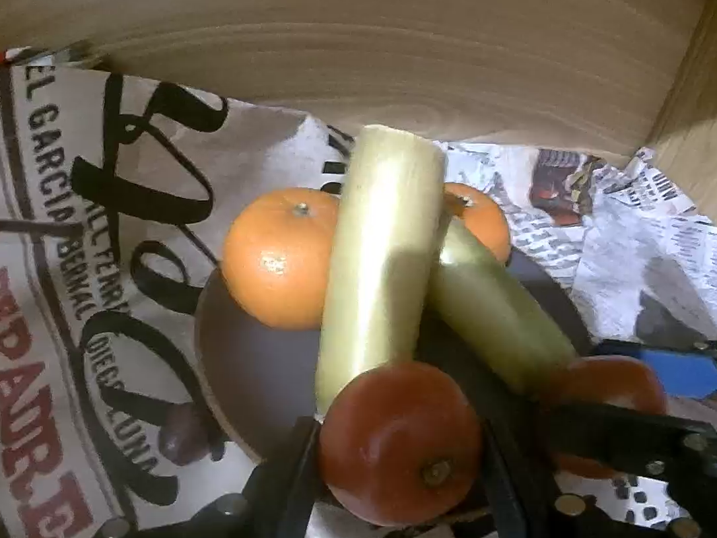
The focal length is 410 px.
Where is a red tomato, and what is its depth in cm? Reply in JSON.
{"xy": [398, 442], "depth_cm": 9.5}
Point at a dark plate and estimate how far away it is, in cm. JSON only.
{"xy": [257, 359], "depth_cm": 16.7}
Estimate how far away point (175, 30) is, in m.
0.164
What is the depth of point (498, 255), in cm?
20.6
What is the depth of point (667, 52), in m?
0.274
